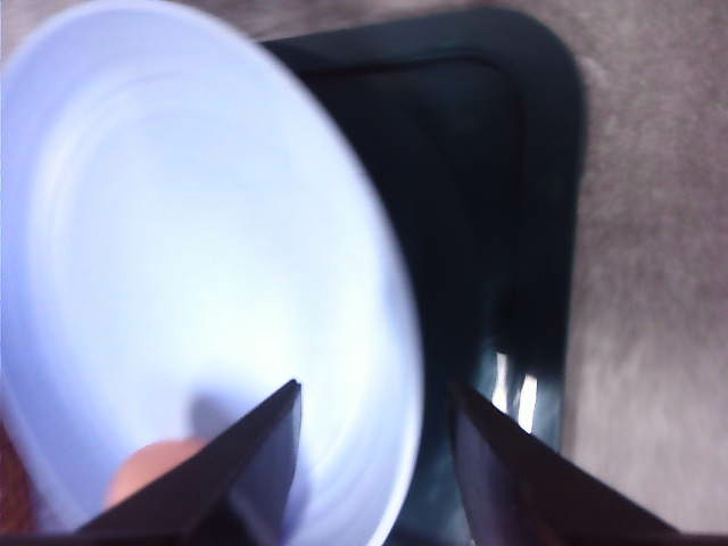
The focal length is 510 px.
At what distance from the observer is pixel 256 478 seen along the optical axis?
8.7 centimetres

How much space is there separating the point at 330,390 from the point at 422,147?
0.08 metres

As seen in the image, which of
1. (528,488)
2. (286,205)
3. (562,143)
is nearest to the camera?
(528,488)

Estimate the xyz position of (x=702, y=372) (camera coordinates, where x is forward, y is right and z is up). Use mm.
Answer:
(120, 76, -23)

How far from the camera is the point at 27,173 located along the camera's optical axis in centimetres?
19.5

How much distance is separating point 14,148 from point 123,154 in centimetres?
4.6

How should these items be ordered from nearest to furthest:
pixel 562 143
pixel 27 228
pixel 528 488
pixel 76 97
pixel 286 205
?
pixel 528 488, pixel 562 143, pixel 286 205, pixel 76 97, pixel 27 228

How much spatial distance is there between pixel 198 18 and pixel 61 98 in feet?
0.27

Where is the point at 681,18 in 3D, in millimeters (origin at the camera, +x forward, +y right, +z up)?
(107, 64, 53)

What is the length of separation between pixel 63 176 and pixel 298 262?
0.11 m

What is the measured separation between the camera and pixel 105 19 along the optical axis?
0.14m

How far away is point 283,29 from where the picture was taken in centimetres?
14.7

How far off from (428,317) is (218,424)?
9.7 cm

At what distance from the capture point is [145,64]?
151 mm

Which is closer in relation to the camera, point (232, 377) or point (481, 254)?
point (481, 254)

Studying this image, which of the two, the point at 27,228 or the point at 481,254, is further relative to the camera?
the point at 27,228

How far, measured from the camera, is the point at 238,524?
3.12 inches

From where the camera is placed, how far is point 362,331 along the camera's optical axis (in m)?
0.15

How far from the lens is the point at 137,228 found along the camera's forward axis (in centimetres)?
18.8

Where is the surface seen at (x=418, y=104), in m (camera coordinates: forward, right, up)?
(0.133, 0.011, 0.043)

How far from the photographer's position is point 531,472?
8.1 centimetres

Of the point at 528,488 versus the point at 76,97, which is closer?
the point at 528,488

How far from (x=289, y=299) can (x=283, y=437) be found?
0.07m
